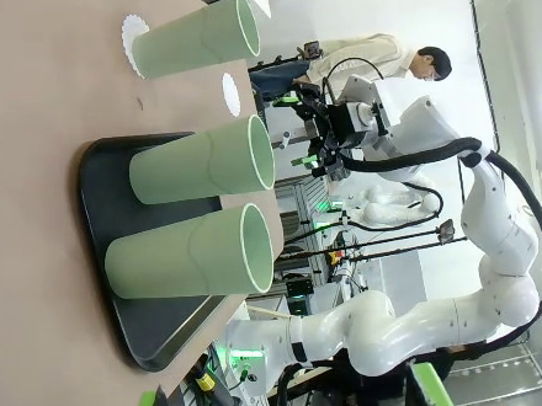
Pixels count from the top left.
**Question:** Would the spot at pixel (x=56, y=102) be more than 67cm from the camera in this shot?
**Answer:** No.

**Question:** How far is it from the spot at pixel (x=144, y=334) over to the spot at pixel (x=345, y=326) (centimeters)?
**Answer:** 56.3cm.

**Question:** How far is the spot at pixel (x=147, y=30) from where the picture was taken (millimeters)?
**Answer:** 607mm.

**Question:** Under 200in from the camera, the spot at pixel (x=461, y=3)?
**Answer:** Yes.

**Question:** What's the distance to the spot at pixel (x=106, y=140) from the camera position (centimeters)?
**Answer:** 45.4cm.

